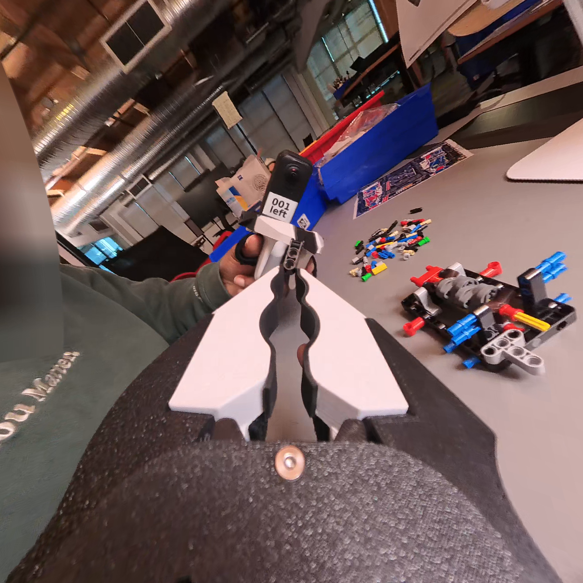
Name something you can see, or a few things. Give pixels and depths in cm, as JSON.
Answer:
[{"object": "small black beam", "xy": [291, 253], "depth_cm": 15.3}, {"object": "half-built model", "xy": [485, 309], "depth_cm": 13.3}]

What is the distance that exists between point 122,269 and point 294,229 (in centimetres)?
128.4

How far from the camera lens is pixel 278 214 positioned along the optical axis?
323 millimetres

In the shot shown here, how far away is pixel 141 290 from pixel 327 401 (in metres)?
0.422

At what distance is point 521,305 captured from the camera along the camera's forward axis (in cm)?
15.8

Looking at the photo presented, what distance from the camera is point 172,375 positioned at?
7.2 centimetres

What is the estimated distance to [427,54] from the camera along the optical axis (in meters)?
3.523

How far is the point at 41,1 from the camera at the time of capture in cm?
233.2

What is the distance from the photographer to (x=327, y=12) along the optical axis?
4783 mm

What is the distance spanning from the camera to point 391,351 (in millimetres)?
80

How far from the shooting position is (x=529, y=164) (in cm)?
26.7

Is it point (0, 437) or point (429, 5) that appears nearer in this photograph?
point (0, 437)

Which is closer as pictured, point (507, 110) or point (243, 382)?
point (243, 382)

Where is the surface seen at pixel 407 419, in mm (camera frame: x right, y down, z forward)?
(29, 32, 61)

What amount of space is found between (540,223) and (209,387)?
280mm

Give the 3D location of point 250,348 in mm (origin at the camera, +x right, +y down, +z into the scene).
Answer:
(-14, 19, 81)

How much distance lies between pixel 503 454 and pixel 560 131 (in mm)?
378

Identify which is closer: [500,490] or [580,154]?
[500,490]
